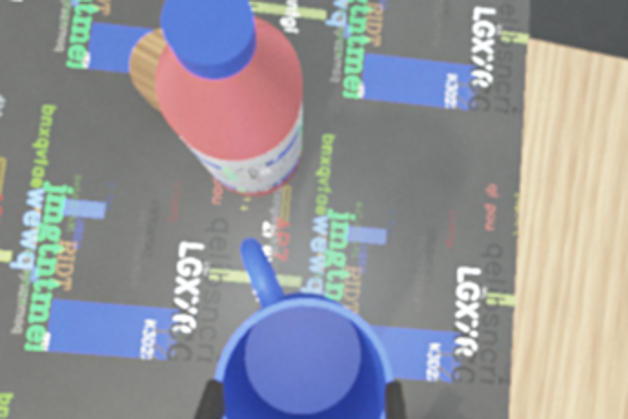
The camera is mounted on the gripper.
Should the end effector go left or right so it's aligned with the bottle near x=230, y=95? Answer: left
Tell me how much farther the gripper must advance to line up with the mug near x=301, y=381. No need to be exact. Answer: 14 centimeters
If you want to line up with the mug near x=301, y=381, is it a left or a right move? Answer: left
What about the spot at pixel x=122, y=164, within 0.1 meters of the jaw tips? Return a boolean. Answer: false
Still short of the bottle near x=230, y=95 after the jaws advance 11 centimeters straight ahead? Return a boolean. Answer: false
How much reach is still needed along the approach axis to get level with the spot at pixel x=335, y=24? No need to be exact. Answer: 26 centimeters
